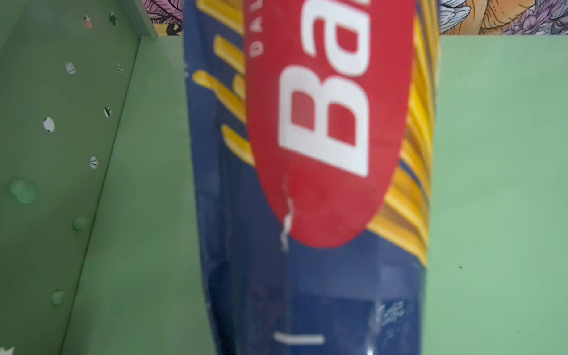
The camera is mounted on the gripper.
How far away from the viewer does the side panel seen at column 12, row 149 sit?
Approximately 0.117 meters.
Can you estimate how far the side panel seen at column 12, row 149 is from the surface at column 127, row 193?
Approximately 0.054 meters.
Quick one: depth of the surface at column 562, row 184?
Approximately 0.156 meters.
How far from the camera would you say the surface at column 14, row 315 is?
Approximately 0.115 meters.
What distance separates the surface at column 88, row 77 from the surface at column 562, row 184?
Approximately 0.261 meters.
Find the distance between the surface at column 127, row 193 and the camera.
Approximately 0.166 meters.
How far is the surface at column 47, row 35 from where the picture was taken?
Approximately 0.135 meters.
